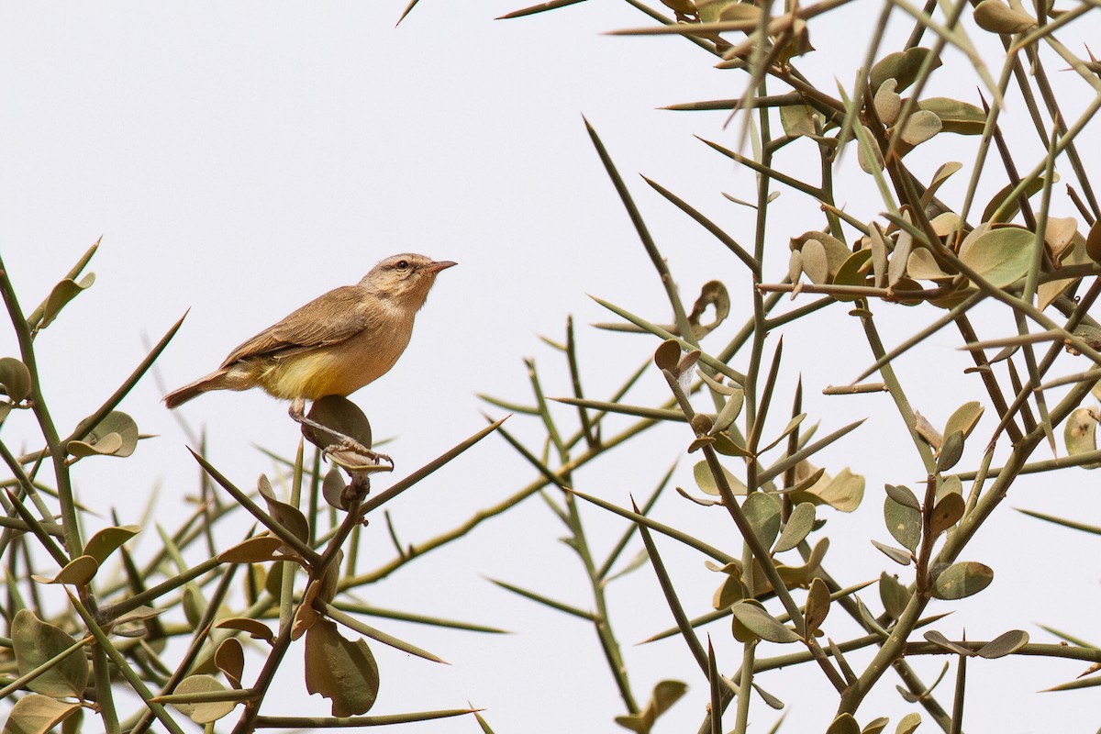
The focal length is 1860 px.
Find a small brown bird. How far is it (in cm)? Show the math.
Location: (329, 339)
Opposite edges: (171, 407), (452, 264)
Size in the image = sqrt((452 - 171)**2 + (407 - 264)**2) = 315 px
Real size ~ 9.1 cm
Depth = focal length * real size / size in the image = 1860 * 9.1 / 315 = 53.7 cm
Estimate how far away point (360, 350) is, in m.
0.53
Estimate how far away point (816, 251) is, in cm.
30.3
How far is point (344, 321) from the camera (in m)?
0.53
